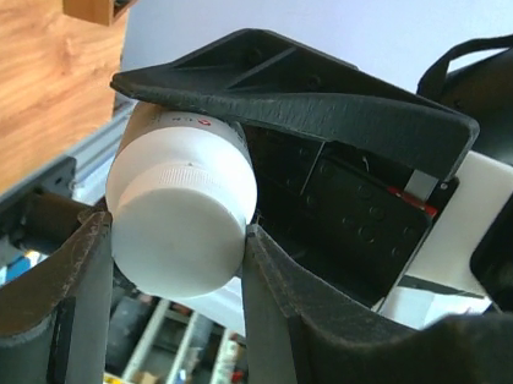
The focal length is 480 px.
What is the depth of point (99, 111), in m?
0.631
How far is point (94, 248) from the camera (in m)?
0.113
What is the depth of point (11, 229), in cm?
46.2
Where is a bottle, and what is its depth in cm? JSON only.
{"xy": [180, 188], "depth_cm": 12.6}
